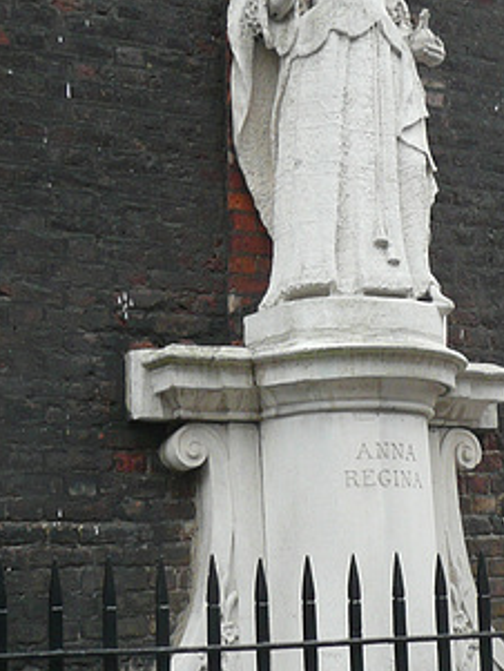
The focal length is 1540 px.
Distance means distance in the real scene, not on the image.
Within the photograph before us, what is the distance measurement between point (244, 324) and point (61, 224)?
890 millimetres

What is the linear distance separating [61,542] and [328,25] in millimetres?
2416

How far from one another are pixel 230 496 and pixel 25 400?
3.10 ft

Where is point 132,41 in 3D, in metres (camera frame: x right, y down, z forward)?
(-0.53, -1.31, 6.87)

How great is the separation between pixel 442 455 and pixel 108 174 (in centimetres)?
198

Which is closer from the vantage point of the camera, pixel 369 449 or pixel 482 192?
pixel 369 449

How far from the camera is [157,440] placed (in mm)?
6598

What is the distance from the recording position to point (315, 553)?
20.0 feet

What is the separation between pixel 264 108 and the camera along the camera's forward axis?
22.5ft

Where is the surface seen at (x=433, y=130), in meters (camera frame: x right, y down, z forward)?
(0.90, -1.01, 7.56)

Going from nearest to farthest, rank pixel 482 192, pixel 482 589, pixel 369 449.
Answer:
pixel 482 589 → pixel 369 449 → pixel 482 192

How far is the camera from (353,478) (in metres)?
6.10

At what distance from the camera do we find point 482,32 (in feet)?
25.8

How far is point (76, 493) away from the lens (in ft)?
20.9

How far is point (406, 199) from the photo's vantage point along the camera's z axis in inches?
258

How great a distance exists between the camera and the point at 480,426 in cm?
724

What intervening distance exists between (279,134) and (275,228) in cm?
41

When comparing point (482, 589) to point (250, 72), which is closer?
point (482, 589)

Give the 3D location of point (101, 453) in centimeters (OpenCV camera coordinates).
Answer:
(-62, 49, 646)

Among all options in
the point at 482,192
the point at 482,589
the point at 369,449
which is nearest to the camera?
the point at 482,589

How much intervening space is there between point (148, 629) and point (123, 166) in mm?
1987

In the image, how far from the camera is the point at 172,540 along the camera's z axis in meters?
6.57
